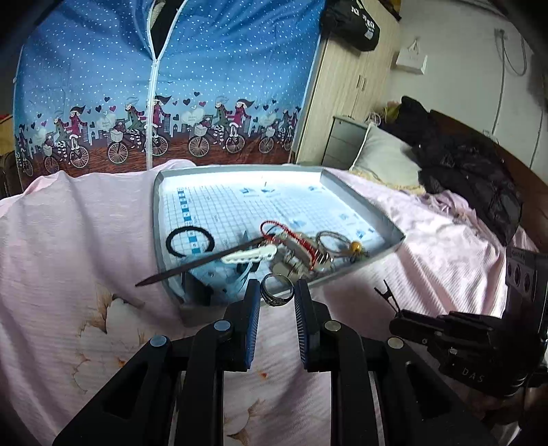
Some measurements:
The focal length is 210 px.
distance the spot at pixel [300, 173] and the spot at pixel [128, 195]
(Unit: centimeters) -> 34 centimeters
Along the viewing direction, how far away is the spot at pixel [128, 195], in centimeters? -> 27 centimeters
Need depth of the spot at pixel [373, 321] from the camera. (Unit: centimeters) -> 20 centimeters
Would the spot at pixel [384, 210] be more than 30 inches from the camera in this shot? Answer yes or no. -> No
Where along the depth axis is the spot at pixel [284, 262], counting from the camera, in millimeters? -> 225 millimeters
